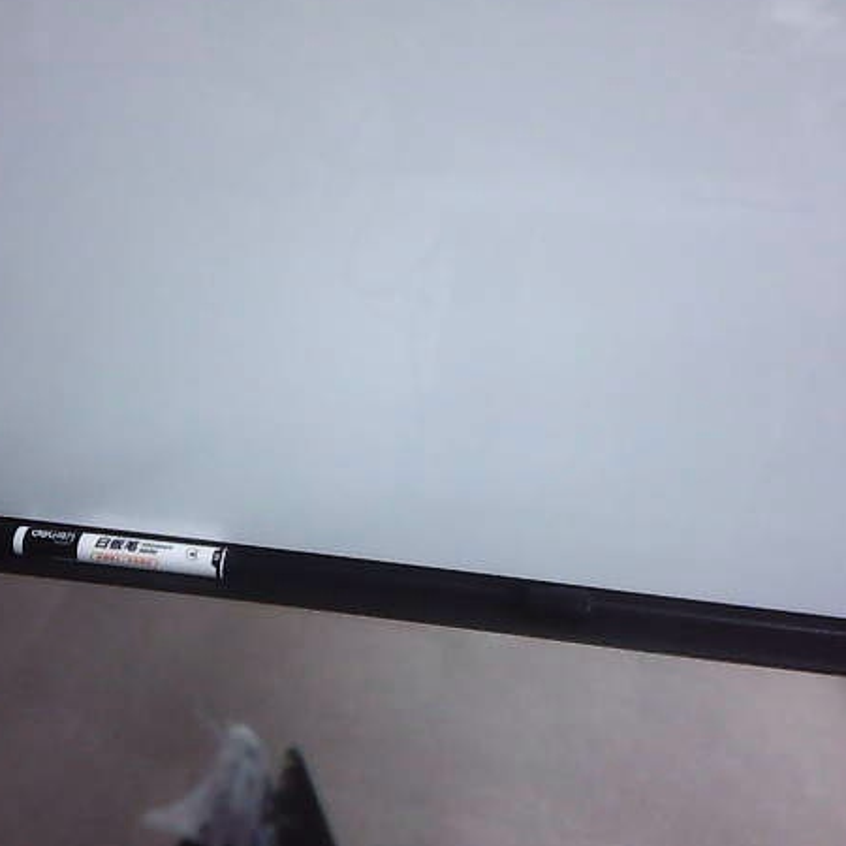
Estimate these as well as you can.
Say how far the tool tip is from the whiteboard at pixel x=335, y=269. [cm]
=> 29.6 cm.
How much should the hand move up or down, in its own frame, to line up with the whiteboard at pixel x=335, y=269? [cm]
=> Down 3.5 cm.
